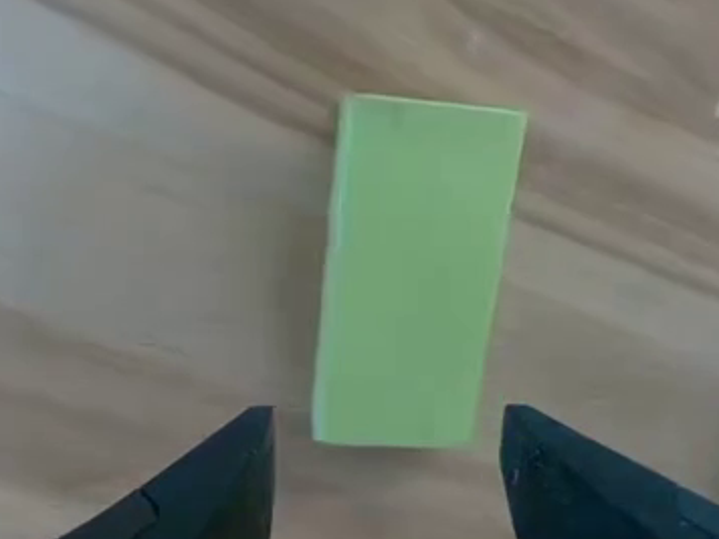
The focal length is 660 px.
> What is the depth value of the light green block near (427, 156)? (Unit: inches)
4.2
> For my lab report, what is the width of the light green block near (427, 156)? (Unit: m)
0.030
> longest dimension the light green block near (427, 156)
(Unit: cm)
6.1
